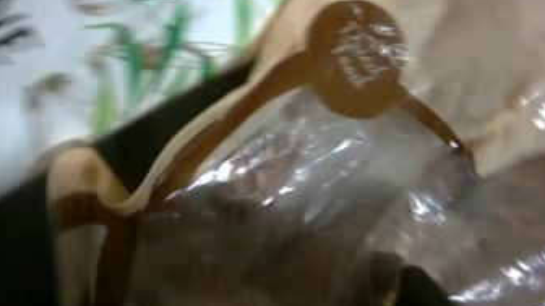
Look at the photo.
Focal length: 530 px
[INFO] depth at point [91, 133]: 7.7 cm
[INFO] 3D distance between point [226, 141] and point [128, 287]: 2.7 cm
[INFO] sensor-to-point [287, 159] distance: 8.9 cm
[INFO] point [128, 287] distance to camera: 7.8 cm
